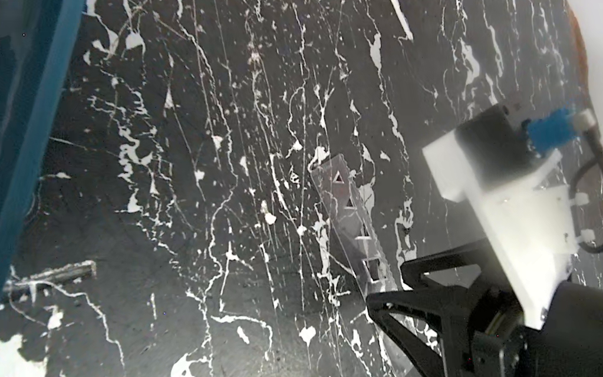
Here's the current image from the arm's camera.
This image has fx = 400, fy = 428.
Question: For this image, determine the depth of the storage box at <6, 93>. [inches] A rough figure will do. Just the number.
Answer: 7

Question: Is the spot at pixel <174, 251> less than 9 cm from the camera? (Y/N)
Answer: N.

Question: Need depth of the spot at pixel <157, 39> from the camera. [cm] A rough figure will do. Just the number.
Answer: 23

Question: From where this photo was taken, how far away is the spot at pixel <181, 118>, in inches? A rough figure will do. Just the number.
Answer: 9

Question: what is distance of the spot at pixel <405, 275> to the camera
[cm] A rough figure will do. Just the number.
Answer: 27

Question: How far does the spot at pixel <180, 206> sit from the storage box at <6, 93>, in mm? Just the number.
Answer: 86

